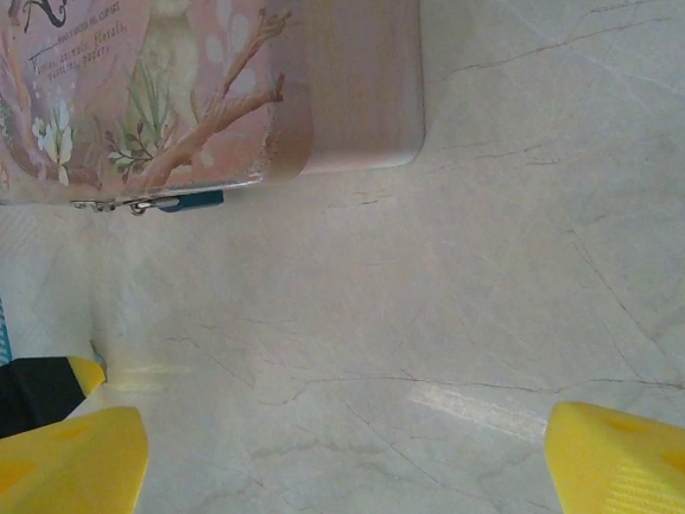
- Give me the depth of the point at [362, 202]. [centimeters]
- approximately 20.5 cm
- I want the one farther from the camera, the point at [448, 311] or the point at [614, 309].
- the point at [448, 311]
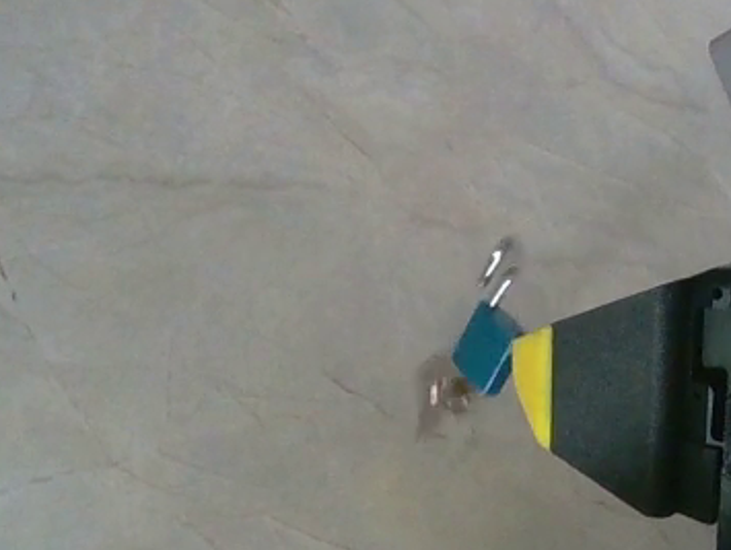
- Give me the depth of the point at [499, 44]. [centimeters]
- approximately 39.4 cm
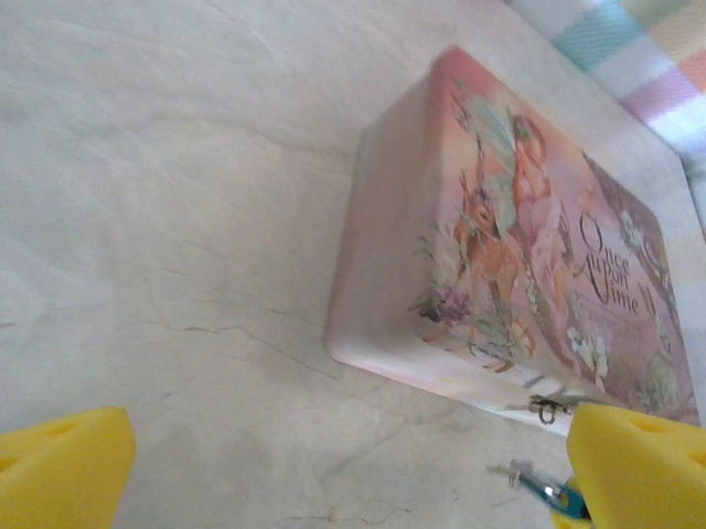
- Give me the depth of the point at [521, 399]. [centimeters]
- approximately 24.0 cm
